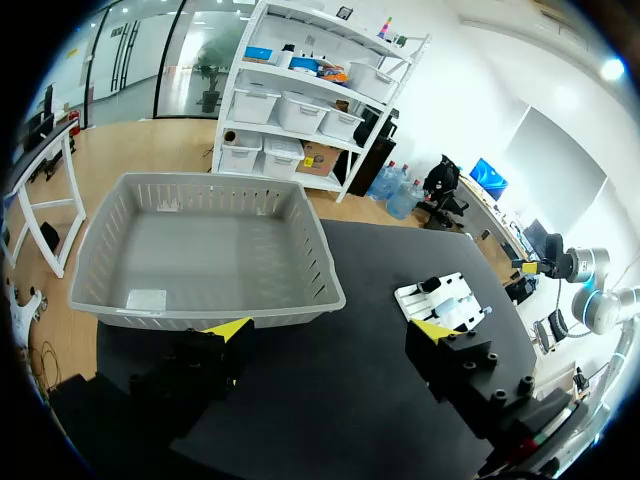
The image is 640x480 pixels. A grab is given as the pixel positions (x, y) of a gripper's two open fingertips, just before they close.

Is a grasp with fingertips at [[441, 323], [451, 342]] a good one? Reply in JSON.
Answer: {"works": false, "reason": "misses"}

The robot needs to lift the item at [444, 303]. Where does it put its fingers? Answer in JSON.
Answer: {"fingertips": [[435, 301], [445, 320]]}

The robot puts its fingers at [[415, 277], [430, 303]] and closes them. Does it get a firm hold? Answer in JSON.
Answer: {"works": true}

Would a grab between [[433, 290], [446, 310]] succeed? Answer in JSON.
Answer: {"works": false, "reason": "finger_hits_object"}

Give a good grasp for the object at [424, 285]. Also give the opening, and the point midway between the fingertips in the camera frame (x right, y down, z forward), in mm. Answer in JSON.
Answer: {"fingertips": [[417, 281], [427, 299]], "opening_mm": 47, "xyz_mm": [194, 97, 405]}

